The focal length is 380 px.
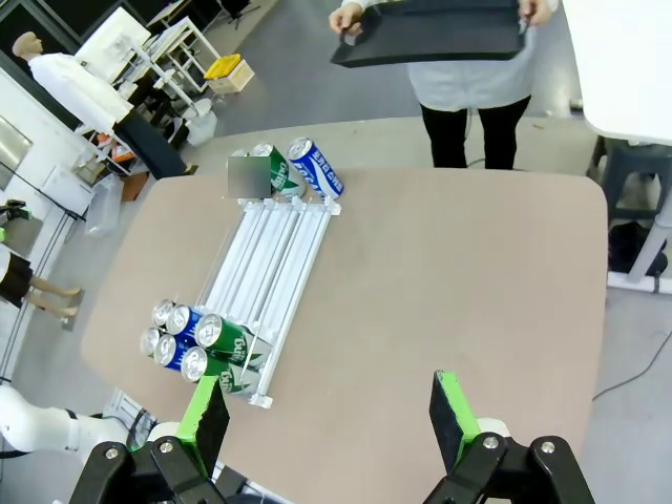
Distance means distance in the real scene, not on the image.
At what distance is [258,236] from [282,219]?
2.40 inches

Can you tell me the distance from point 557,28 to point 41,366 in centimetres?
500.2

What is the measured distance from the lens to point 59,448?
677 mm

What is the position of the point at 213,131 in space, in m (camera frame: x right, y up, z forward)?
(-1.011, 1.076, 2.919)

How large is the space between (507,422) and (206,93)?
381.3 centimetres

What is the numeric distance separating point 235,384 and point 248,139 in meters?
2.404

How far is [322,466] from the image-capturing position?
50.5 cm

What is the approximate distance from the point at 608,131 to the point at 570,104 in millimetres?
1404

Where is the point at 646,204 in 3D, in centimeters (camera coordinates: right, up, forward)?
(128.1, 24.2, 119.9)

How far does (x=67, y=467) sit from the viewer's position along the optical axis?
201.2cm

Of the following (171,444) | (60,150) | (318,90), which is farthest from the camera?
(60,150)

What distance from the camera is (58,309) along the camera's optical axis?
2.674 meters

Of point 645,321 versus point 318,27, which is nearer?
point 645,321

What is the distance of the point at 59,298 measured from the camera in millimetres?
2996

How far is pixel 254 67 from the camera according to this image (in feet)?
10.555

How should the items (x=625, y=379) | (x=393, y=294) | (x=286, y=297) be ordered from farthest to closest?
(x=625, y=379), (x=286, y=297), (x=393, y=294)

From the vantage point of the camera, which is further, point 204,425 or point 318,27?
point 318,27

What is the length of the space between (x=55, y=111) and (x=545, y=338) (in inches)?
188.14

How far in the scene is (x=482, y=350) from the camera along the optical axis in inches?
19.14

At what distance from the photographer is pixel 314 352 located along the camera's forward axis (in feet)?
1.956

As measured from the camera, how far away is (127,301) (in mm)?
897

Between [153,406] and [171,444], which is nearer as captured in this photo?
[171,444]

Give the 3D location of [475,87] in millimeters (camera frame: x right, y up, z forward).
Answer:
(345, 436, 843)
